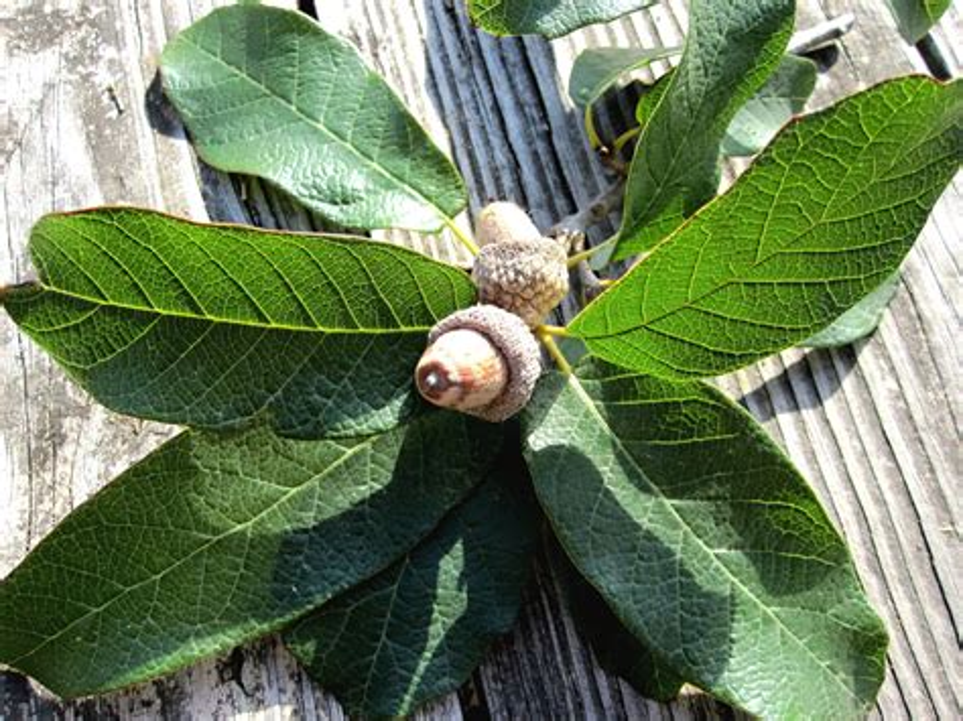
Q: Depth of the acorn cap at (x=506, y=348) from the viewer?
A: approx. 0.288 m
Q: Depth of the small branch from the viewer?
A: approx. 0.367 m
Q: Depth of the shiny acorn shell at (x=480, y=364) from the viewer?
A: approx. 0.281 m
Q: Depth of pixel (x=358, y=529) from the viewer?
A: approx. 0.295 m
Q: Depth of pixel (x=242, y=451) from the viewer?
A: approx. 0.296 m
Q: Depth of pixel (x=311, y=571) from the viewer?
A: approx. 0.292 m
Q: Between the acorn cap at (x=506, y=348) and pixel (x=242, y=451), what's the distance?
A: approx. 0.045 m
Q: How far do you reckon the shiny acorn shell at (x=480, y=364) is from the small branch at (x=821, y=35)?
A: approx. 0.125 m
